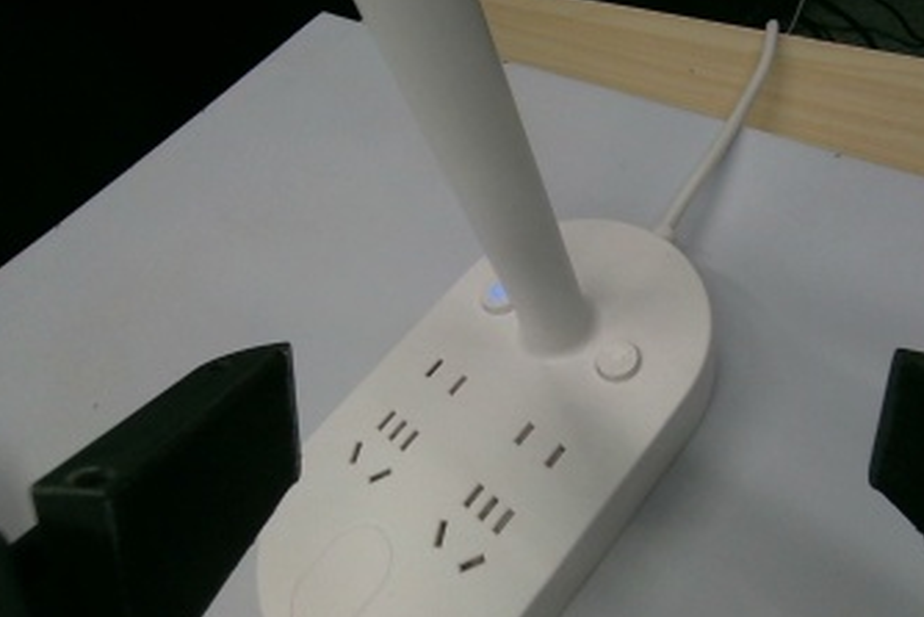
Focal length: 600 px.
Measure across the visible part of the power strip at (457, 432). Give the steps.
True span ≈ 9.9 cm
Endpoints: (375, 372), (609, 543)
Span in the image = √((609 - 375)² + (543 - 372)²) = 290 px
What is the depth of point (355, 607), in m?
0.171
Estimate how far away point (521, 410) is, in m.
0.191
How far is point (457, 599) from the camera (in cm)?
16.4
